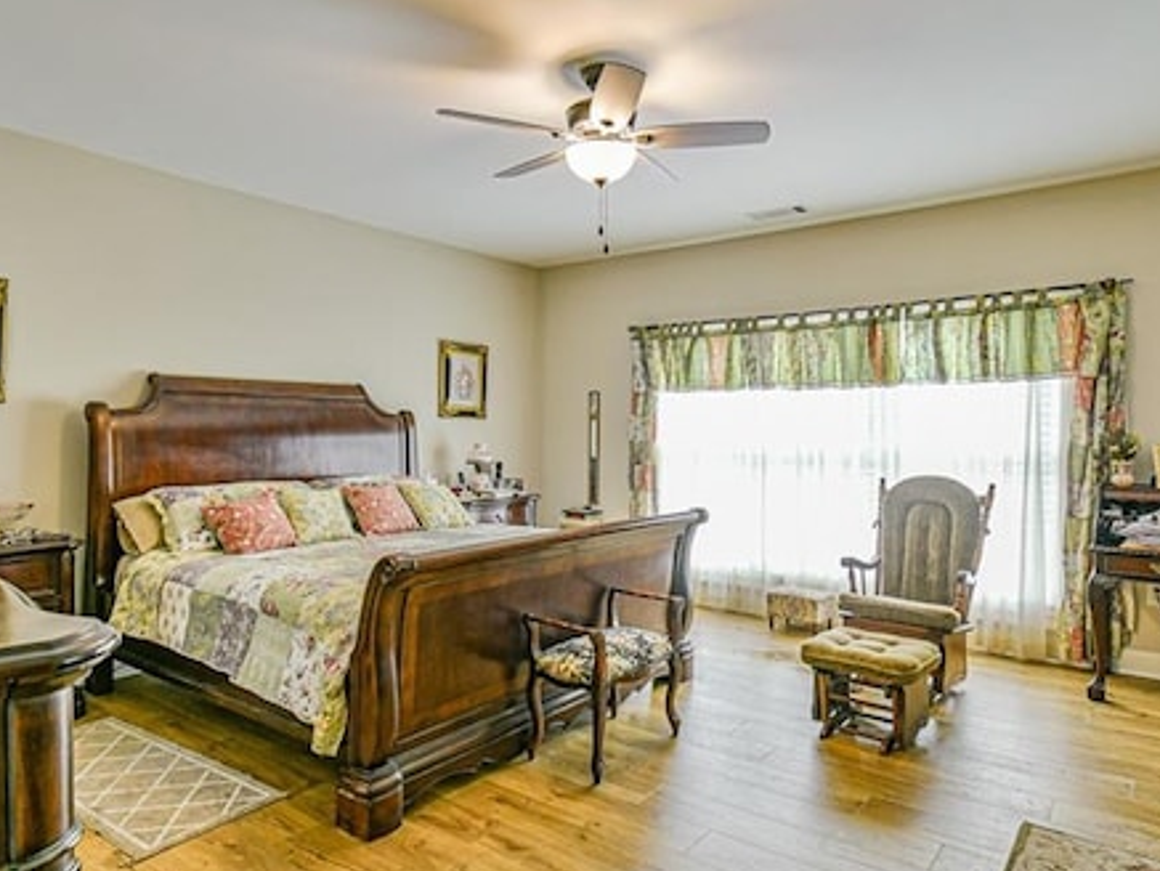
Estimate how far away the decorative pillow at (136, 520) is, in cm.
408.6
